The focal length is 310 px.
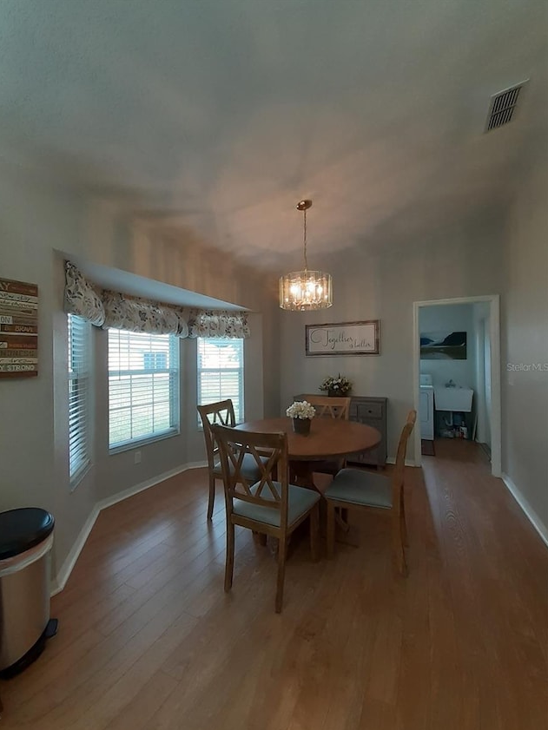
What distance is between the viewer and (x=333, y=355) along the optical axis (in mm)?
4423

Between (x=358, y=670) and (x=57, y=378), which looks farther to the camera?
(x=57, y=378)

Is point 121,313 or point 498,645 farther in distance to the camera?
point 121,313

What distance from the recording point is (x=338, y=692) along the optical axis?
1.24 metres

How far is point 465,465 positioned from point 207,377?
3507 millimetres

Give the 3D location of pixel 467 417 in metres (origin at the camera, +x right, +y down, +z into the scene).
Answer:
(3.33, 0.90, 5.30)

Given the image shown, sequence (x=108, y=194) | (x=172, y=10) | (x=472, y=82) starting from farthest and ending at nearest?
(x=108, y=194)
(x=472, y=82)
(x=172, y=10)

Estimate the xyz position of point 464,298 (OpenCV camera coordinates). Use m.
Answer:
(2.28, -0.80, 3.69)

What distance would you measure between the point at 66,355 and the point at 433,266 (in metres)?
4.03

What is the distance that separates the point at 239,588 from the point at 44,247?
232 cm

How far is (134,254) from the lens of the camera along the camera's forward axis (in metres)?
2.46

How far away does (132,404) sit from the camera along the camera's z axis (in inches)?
132

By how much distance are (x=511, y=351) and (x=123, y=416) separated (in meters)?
4.06

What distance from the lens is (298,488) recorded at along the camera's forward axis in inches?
81.1

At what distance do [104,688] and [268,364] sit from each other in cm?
349

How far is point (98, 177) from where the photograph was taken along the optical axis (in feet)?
6.27

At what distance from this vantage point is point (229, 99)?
4.93 feet

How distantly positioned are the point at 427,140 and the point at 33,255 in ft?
8.30

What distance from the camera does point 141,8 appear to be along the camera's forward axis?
3.59 feet

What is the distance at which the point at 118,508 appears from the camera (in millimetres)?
2878

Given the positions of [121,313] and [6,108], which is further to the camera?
[121,313]

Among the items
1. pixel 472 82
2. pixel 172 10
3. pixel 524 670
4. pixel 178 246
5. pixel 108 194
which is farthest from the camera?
pixel 178 246

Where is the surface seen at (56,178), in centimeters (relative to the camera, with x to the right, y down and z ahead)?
(-130, -112, 184)
